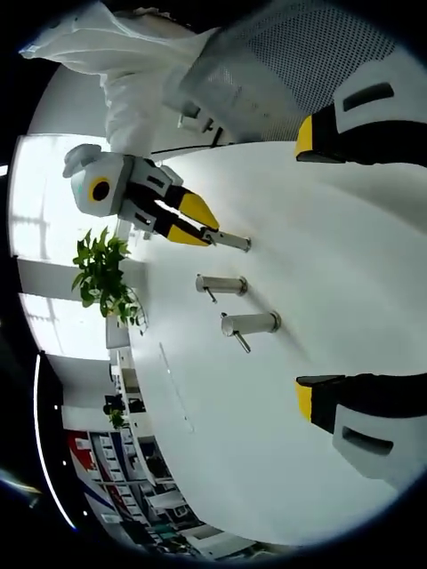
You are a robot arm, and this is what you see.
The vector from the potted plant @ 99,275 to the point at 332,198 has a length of 33 in.
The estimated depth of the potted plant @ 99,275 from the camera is 28 in.
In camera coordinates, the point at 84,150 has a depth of 5 in.
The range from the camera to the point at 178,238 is 8 in.
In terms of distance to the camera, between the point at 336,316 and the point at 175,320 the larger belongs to the point at 175,320.
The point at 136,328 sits 38 in from the camera.
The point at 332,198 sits 6 in from the camera.
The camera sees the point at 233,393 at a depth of 9 in.
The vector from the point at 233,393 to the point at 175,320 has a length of 10 in.
